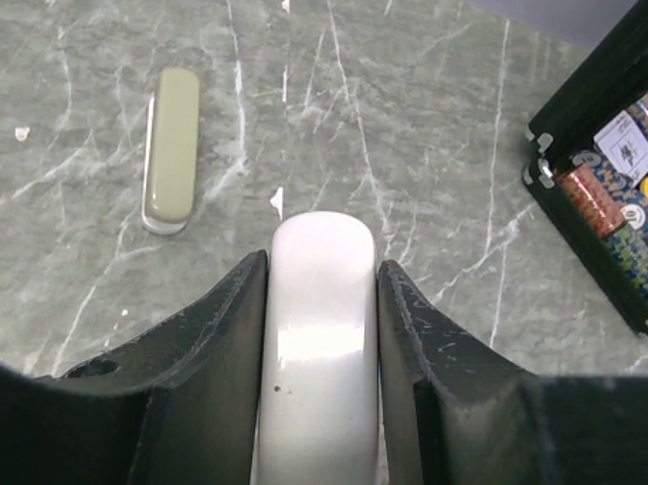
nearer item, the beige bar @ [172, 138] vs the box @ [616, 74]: beige bar
